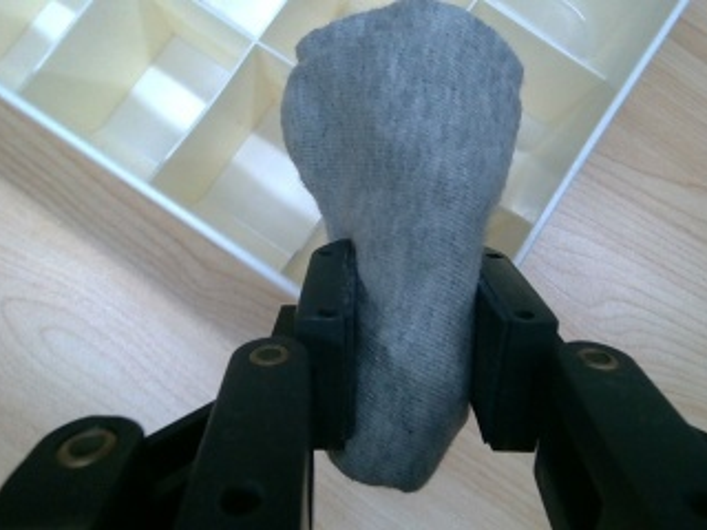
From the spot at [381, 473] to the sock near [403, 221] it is 4.6 centimetres.
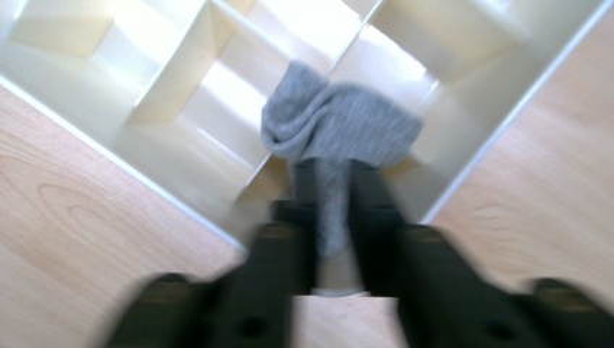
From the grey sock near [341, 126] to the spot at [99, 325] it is 21.0 centimetres.
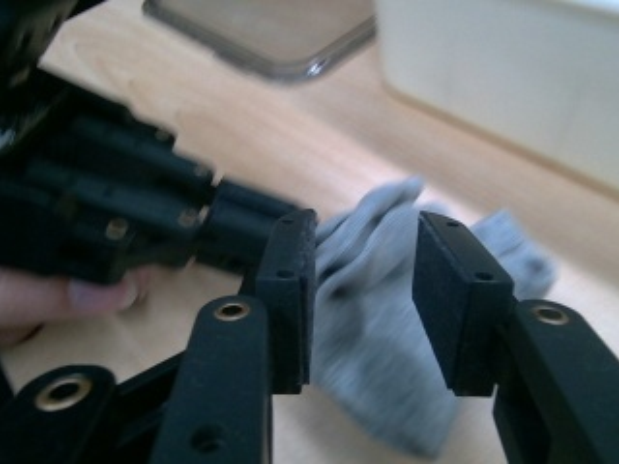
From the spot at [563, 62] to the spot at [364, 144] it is 9.5 centimetres.
